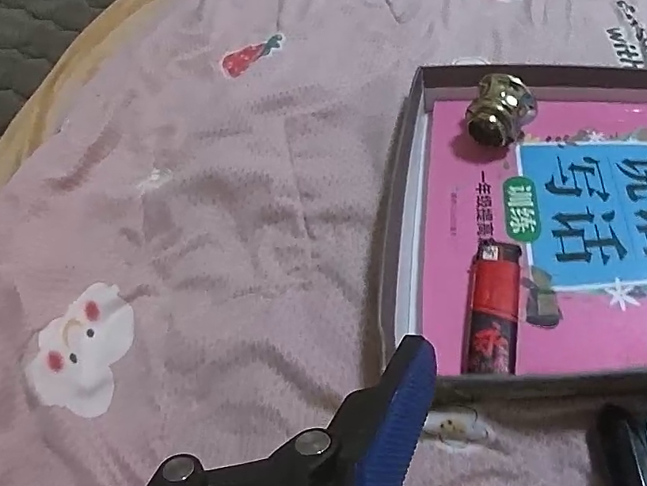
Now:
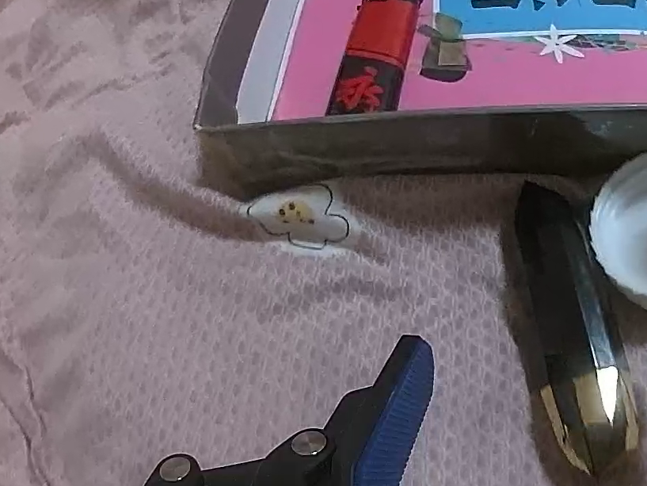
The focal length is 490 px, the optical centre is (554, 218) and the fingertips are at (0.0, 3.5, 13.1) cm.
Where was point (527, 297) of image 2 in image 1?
[604, 475]
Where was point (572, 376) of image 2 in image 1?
out of view
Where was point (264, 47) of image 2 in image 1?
[403, 287]
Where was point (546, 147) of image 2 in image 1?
[617, 383]
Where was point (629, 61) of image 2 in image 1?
out of view
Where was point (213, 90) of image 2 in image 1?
[384, 337]
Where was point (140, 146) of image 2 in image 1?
[313, 364]
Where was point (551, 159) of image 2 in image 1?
[619, 388]
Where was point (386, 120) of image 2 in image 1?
[519, 378]
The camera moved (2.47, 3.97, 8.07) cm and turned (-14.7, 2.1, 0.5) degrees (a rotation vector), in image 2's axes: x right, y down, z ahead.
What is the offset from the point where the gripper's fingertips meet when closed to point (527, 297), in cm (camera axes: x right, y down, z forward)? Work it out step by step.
In image 1: (604, 475)
Lens distortion: too large to triangulate
Estimated depth ≈ 14.7 cm
Right of the camera = (x - centre x) * depth / focal length = (527 - 554) * 14.7 / 490 = -0.8 cm
Down from the camera = (y - centre y) * depth / focal length = (297 - 218) * 14.7 / 490 = 2.4 cm
Offset = (right, down, depth) - fingertips = (-0.8, 2.4, 14.7) - (0.0, 3.5, 13.1) = (-0.8, -1.1, 1.6) cm
Between the fingers? no
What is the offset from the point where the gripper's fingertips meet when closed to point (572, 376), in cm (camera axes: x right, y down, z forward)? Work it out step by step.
In image 1: out of view, so can't triangulate
Estimated depth ≈ 12.2 cm
Right of the camera ≈ 0.5 cm
Down from the camera ≈ 4.1 cm
Offset = (right, down, depth) - fingertips = (0.5, 4.1, 12.2) - (0.0, 3.5, 13.1) = (0.5, 0.6, -0.9) cm
Between the fingers? yes
